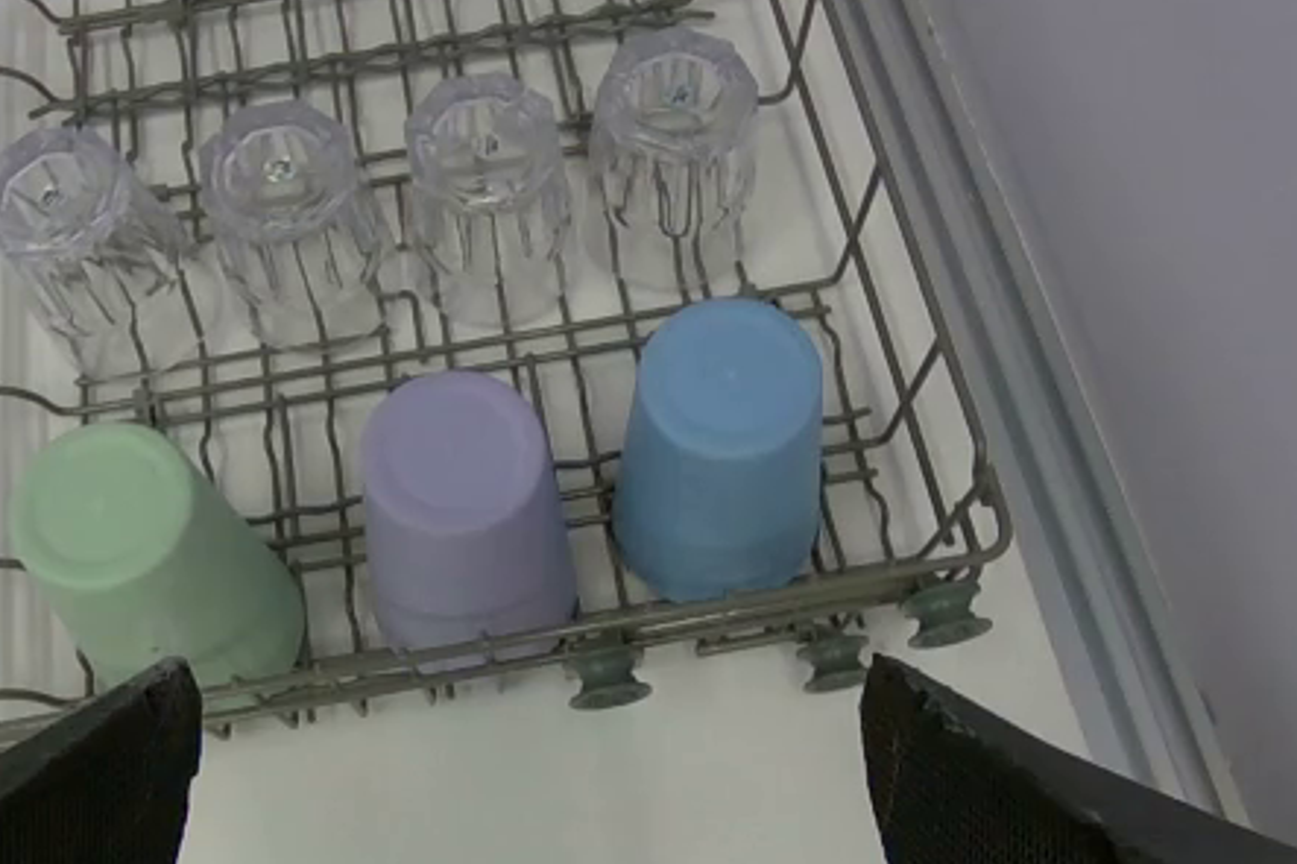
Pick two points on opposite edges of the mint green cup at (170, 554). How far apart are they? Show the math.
Physical span ≈ 6.6 cm
Edge pixels: (66, 625), (234, 512)
Apparent span = √((234 - 66)² + (625 - 512)²) = 202 px
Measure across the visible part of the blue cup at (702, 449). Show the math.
Physical span ≈ 6.8 cm
Edge pixels: (625, 449), (821, 449)
Apparent span = 821 - 625 = 196 px
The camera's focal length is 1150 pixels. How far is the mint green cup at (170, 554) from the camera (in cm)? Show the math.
Distance from the camera = focal length × physical span / apparent span = 1150 × 6.6 / 202 = 37.6 cm
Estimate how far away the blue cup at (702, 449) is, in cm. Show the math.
Distance from the camera = focal length × physical span / apparent span = 1150 × 6.8 / 196 = 39.9 cm
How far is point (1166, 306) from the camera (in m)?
0.472
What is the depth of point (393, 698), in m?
0.483
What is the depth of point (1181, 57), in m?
0.438
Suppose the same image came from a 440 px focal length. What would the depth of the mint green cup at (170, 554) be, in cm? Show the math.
Distance from the camera = focal length × physical span / apparent span = 440 × 6.6 / 202 = 14.4 cm
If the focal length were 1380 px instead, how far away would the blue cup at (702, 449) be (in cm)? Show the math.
Distance from the camera = focal length × physical span / apparent span = 1380 × 6.8 / 196 = 47.9 cm
